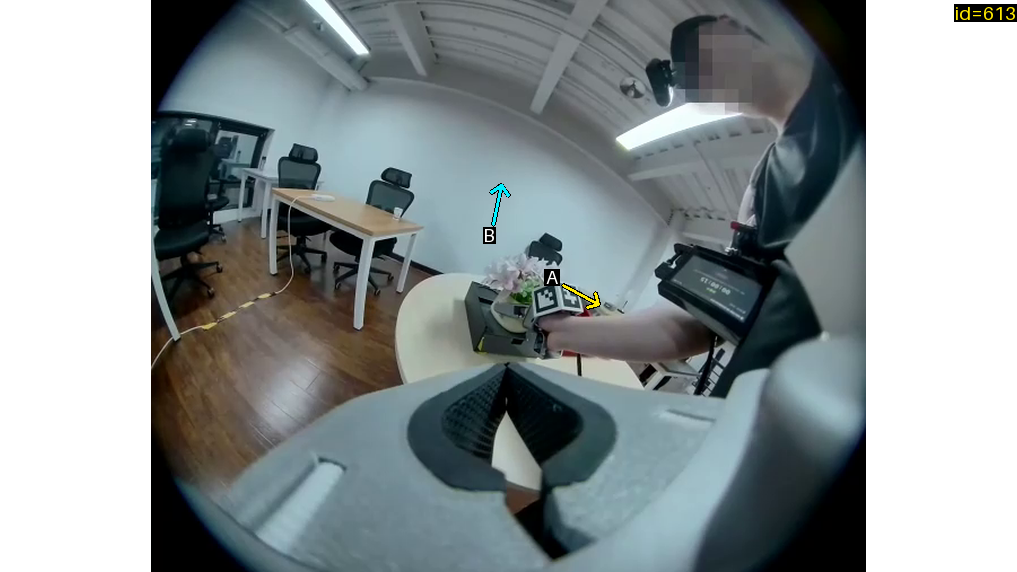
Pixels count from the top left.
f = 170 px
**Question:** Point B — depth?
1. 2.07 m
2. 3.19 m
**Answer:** 1. 2.07 m

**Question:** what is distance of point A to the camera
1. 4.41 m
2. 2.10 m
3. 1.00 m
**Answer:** 2. 2.10 m

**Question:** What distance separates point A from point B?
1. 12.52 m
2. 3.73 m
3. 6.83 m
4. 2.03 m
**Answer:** 4. 2.03 m

